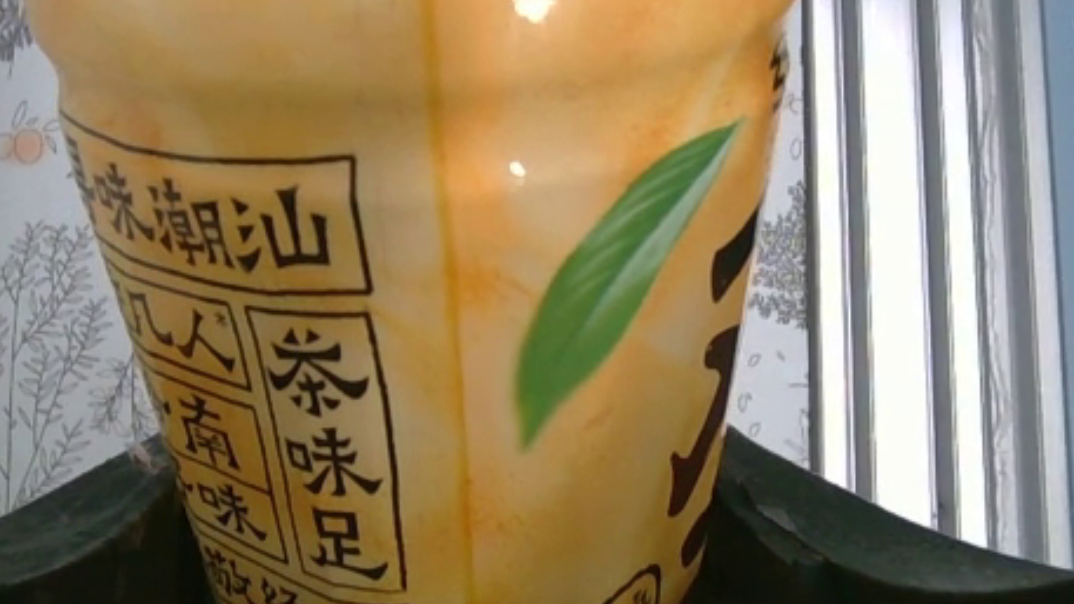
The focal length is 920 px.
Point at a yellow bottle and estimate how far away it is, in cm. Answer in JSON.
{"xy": [419, 271], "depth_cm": 6.1}
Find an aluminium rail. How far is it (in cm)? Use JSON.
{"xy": [934, 104], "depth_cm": 34.5}
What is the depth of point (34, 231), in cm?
33.7
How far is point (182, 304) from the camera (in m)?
0.069
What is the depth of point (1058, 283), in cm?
33.6
